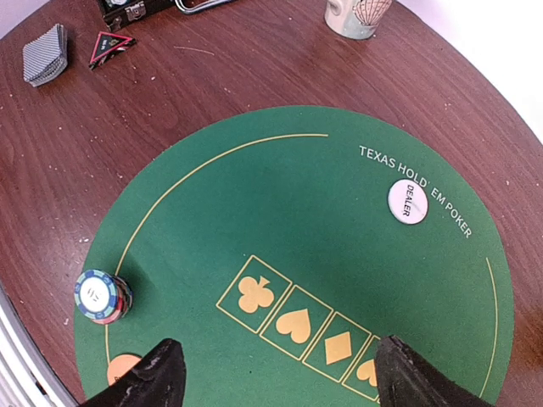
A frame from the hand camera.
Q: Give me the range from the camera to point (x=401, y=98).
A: 320 mm
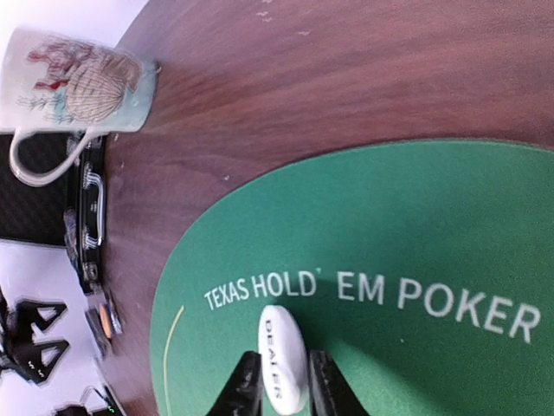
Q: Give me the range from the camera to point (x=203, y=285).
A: 170 mm
